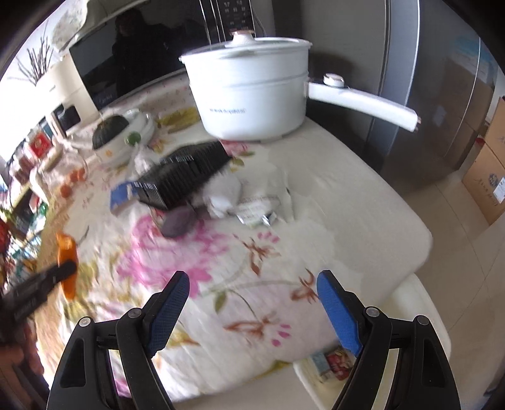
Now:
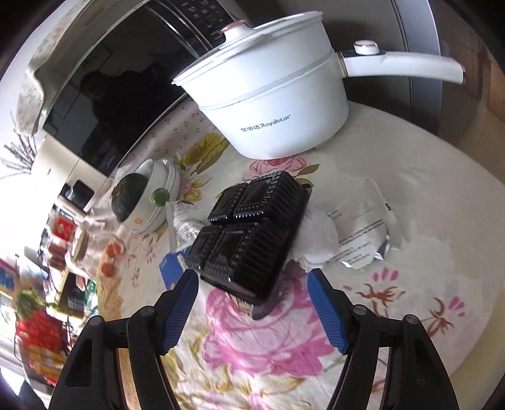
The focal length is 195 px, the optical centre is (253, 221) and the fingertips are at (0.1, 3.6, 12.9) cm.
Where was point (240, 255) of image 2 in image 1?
[166, 174]
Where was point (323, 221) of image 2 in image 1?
[231, 179]
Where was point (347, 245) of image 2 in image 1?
[244, 205]
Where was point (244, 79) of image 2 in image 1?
[224, 75]
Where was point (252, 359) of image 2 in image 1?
[151, 273]
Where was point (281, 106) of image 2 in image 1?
[243, 101]
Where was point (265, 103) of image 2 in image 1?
[232, 96]
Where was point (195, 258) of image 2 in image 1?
[138, 183]
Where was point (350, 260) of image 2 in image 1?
[243, 215]
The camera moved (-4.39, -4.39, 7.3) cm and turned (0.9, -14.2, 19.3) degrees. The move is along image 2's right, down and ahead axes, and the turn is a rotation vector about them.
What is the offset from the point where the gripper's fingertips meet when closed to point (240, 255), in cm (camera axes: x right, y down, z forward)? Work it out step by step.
Same point in image 1: (166, 174)
Lens distortion: small
Corrected for the turn = (166, 174) rotated by (-0.9, 14.2, -19.3) degrees = (210, 202)
Parallax in y = 202 - 255 = -53 px
Pixels from centre = 202 - 221 = -19 px
Depth = (focal length × move down - pixels from centre × move ahead) / parallax = (195 × (-4.39) - (-19) × 7.3) / (-53) = (-856.05 - (-138.7)) / (-53) = -717.35 / (-53) = 13.5 cm
Right of the camera = (x - centre x) × depth / focal length = (240 - 253) × 13.5 / 195 = -0.9 cm
Down from the camera = (y - centre y) × depth / focal length = (255 - 221) × 13.5 / 195 = 2.4 cm
Offset = (right, down, depth) - fingertips = (-0.9, 2.4, 13.5) - (0.1, 3.6, 12.9) = (-1.0, -1.2, 0.6) cm
Between the fingers? maybe
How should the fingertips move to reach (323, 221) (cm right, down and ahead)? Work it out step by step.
Same point in image 1: (231, 179)
Lens distortion: too large to triangulate
Depth by eye ≈ 15.8 cm
Right of the camera ≈ 5.9 cm
Down from the camera ≈ 0.0 cm
Offset = (right, down, depth) - fingertips = (5.9, 0.0, 15.8) - (0.1, 3.6, 12.9) = (5.8, -3.6, 2.9) cm
Between the fingers? no
